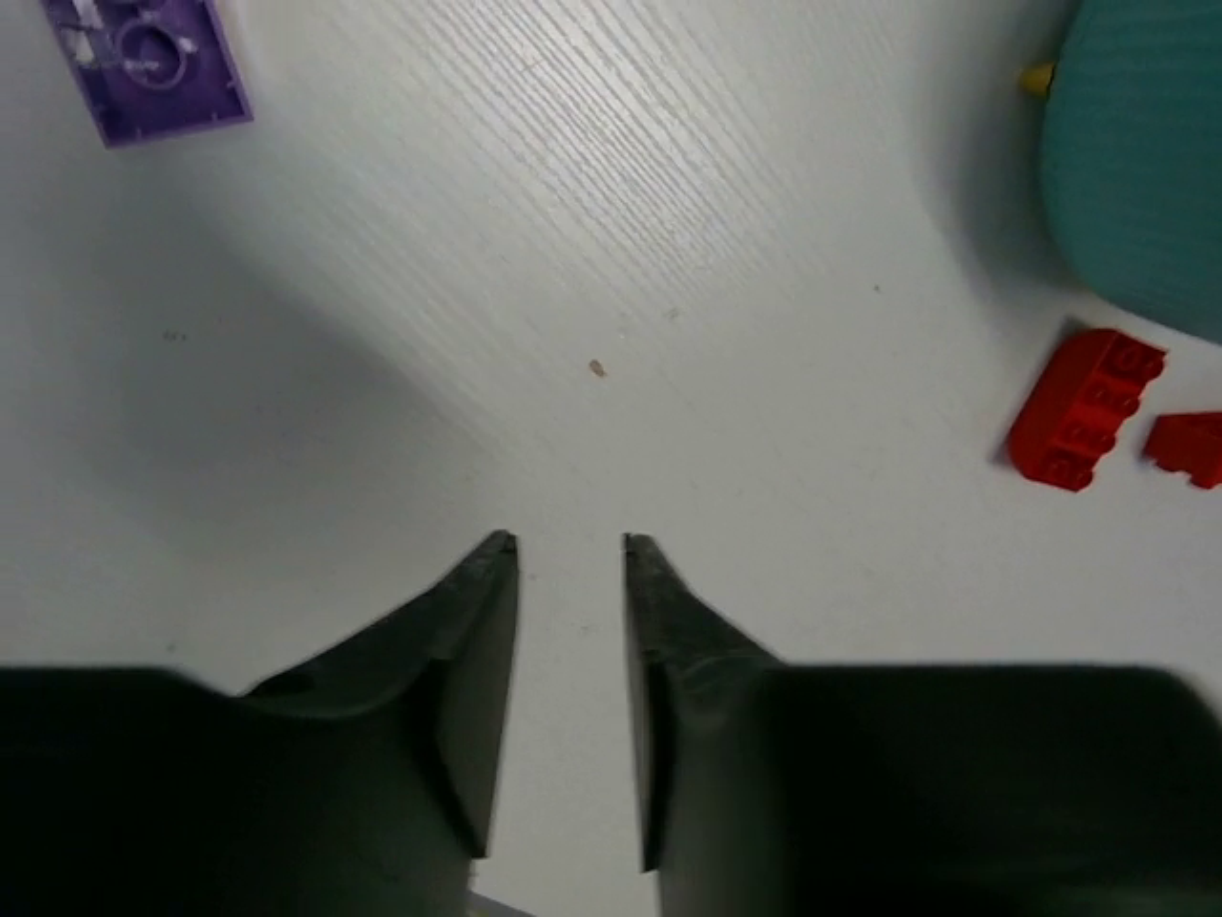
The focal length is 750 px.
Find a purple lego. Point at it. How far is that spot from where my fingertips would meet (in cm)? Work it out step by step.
Where the fingertips would meet: at (569, 550), depth ~ 14.9 cm
Purple lego: at (155, 67), depth ~ 15.8 cm
Forward = object depth - fingertip depth = 15.8 - 14.9 = 0.9 cm
Right of the fingertips ~ -8.9 cm
Down from the fingertips ~ -10.2 cm
Straight-line distance = sqrt(forward**2 + right**2 + down**2) = sqrt(0.9**2 + (-8.9)**2 + (-10.2)**2) = 13.6 cm
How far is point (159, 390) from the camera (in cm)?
20.7
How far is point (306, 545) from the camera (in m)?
0.240
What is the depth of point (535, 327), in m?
0.229
